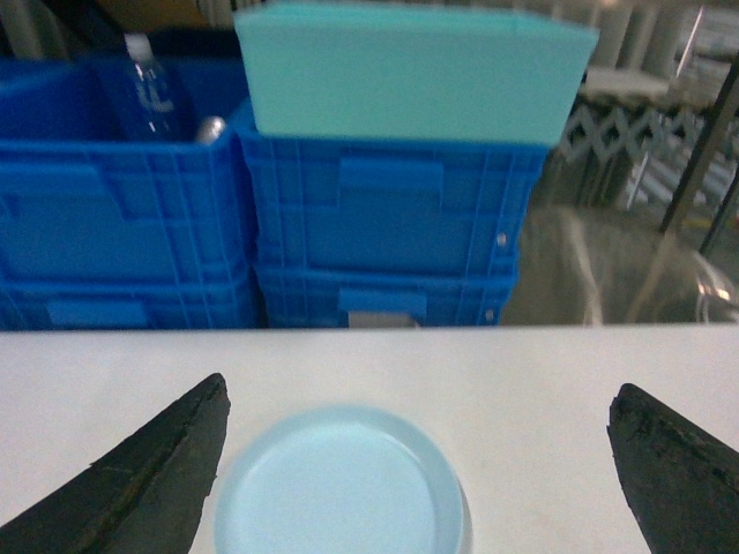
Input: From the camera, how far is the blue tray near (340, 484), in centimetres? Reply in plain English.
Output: 37.5 cm, roughly.
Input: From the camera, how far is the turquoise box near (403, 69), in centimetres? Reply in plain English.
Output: 40.8 cm, roughly.
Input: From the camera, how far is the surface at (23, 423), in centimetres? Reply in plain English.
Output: 41.7 cm, roughly.
